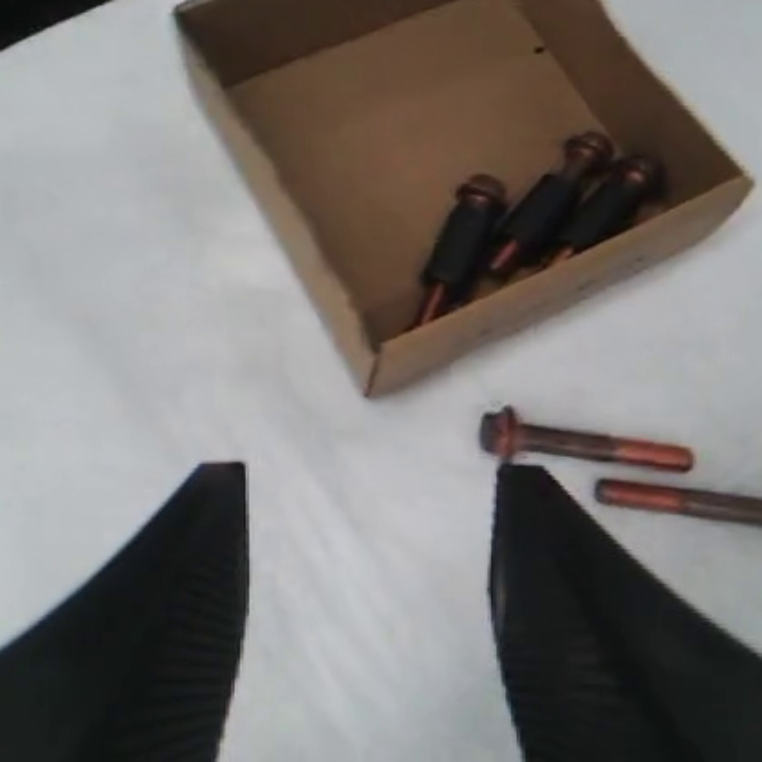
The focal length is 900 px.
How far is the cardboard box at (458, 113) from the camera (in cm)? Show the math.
Real span: about 15.0 cm
Edges: (266, 210), (619, 33)
Apparent span = sqrt((619 - 266)^2 + (210 - 33)^2) = 395 px
Depth = focal length * real span / apparent span = 900 * 15.0 / 395 = 34.2 cm
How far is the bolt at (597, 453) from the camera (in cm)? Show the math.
Real span: about 7.1 cm
Edges: (480, 427), (677, 472)
Apparent span = sqrt((677 - 480)^2 + (472 - 427)^2) = 202 px
Depth = focal length * real span / apparent span = 900 * 7.1 / 202 = 31.6 cm
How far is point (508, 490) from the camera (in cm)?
10.7
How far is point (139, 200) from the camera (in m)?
0.34
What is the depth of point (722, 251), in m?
0.35
